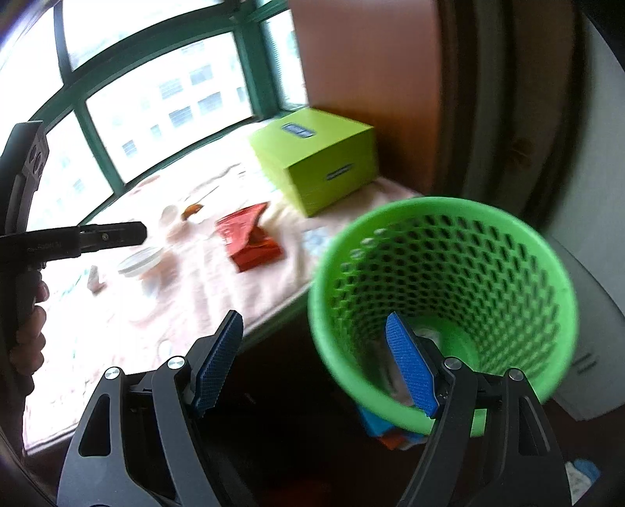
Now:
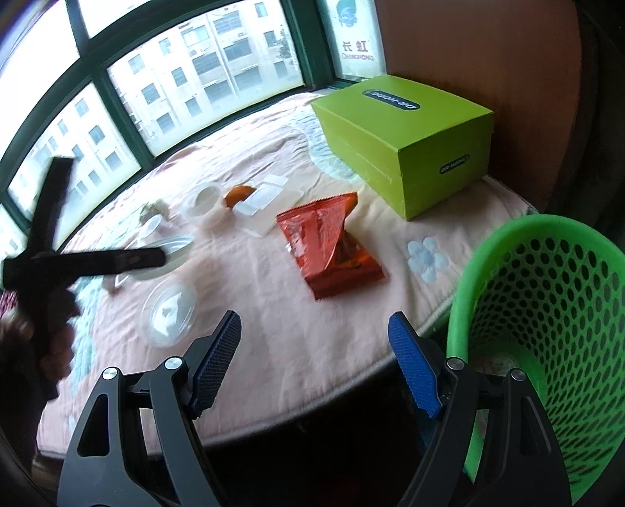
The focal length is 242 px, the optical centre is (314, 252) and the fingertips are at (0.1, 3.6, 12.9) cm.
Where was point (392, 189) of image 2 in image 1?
[294, 196]
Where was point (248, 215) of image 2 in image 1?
[197, 223]
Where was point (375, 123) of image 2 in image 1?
[280, 151]
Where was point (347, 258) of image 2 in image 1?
[256, 242]
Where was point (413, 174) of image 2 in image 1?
[307, 183]
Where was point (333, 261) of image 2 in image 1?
[247, 244]
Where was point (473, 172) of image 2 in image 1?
[362, 176]
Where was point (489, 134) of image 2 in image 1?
[370, 146]
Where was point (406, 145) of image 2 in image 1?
[293, 163]
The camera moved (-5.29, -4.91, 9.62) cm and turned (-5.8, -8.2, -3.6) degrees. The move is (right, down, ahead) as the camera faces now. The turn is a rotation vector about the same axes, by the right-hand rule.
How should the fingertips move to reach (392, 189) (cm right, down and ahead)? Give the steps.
In image 1: (294, 196)
Lens distortion: too large to triangulate
Depth ≈ 22.1 cm
Right of the camera ≈ 7.6 cm
Down from the camera ≈ -6.2 cm
Offset = (right, down, depth) − fingertips = (7.6, -6.2, 22.1) − (0.1, 3.6, 12.9) = (7.5, -9.8, 9.2) cm
Would the fingertips close on that exact spot? no
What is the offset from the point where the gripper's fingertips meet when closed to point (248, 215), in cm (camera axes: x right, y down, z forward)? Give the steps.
In image 1: (197, 223)
Lens distortion: too large to triangulate
Depth ≈ 26.5 cm
Right of the camera ≈ -7.5 cm
Down from the camera ≈ -4.2 cm
Offset = (right, down, depth) − fingertips = (-7.5, -4.2, 26.5) − (0.1, 3.6, 12.9) = (-7.6, -7.8, 13.6) cm
Would the fingertips close on that exact spot? no
